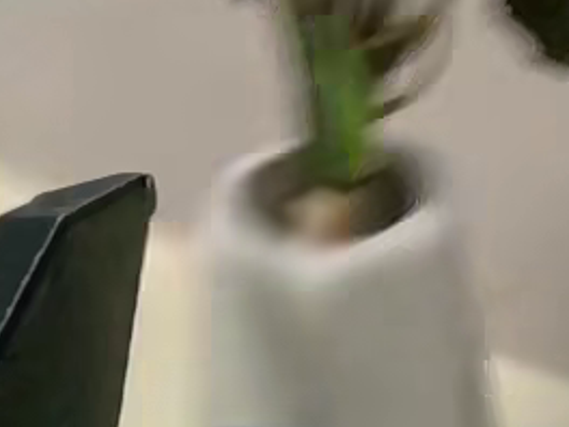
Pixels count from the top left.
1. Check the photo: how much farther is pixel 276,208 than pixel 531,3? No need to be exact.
2 centimetres.
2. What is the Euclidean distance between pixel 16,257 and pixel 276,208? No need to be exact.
8 centimetres.
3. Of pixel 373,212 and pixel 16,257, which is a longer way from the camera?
Pixel 373,212.
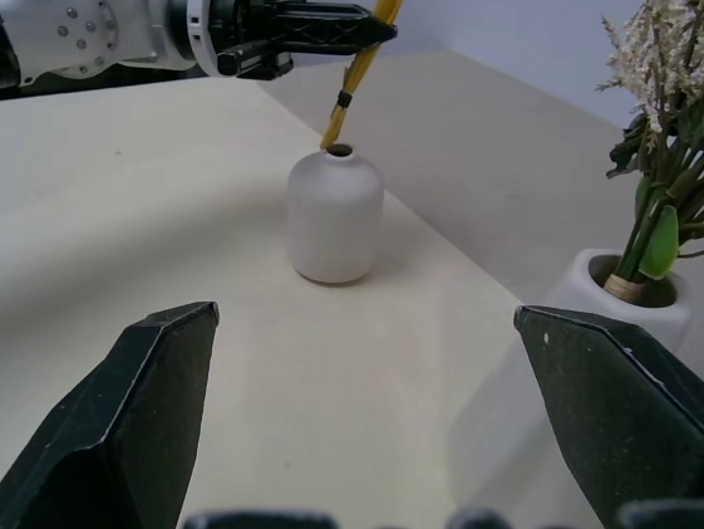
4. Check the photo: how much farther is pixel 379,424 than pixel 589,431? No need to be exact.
21 centimetres.
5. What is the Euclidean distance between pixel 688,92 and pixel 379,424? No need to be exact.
21 centimetres.
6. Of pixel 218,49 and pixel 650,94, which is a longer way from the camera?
Pixel 218,49.
